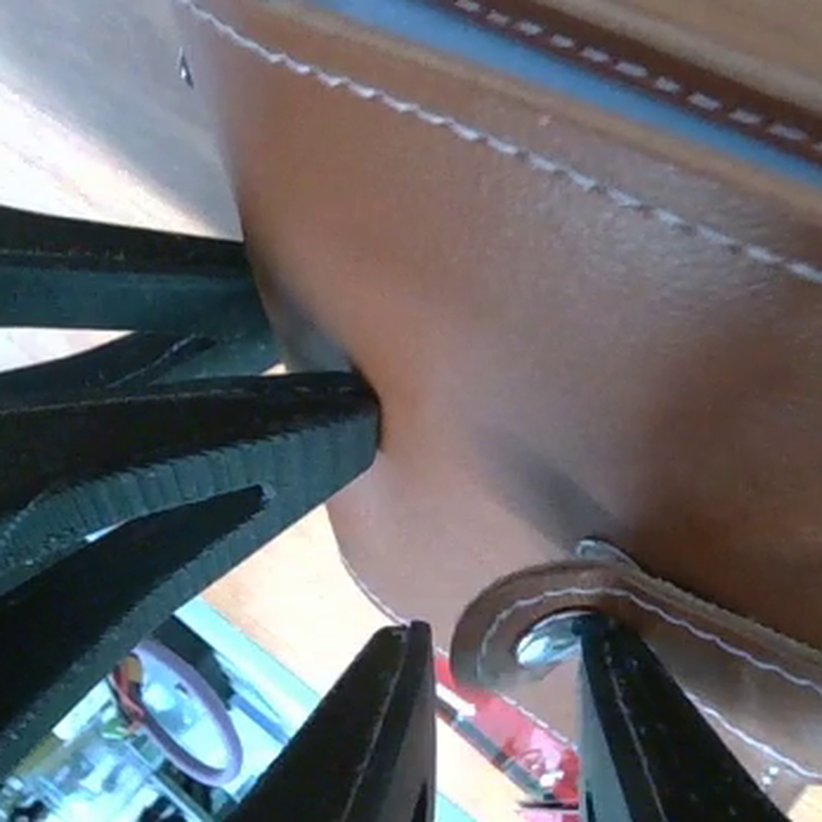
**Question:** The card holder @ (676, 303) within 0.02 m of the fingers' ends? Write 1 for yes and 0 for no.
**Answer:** 0

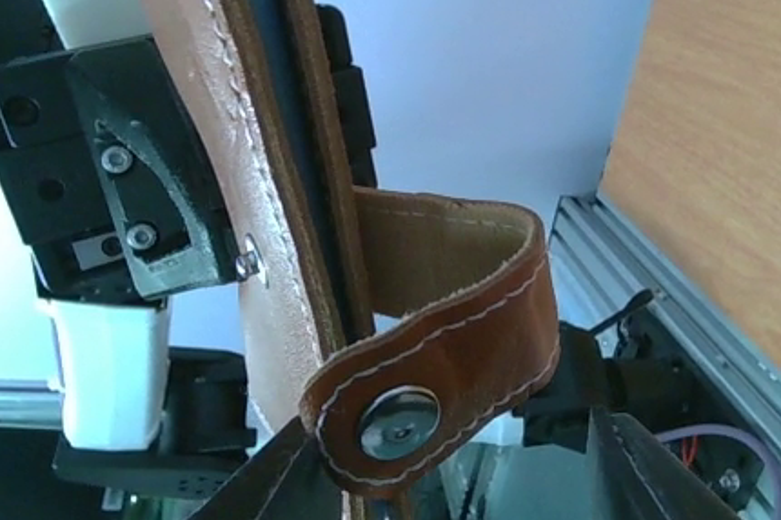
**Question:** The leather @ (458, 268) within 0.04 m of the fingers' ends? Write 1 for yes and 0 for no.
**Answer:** 1

